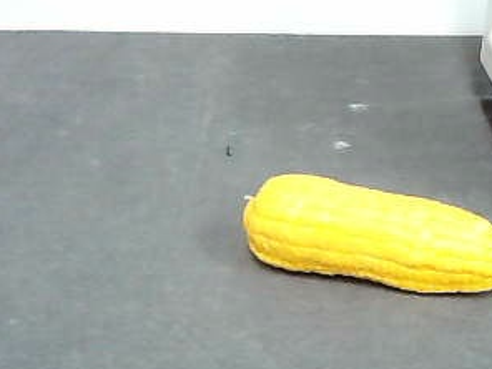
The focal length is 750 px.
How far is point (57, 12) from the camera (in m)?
0.702
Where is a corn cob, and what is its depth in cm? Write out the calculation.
Position in the image: (379, 233)
Edge pixels: (374, 281), (389, 194)
Size in pixels = sqrt((389 - 374)^2 + (281 - 194)^2) = 88 px
Physical size: about 4.2 cm
Distance from the camera = focal length * physical size / size in pixels = 750 * 4.2 / 88 = 35.8 cm
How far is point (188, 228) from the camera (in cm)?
41.4
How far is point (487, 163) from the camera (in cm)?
49.2
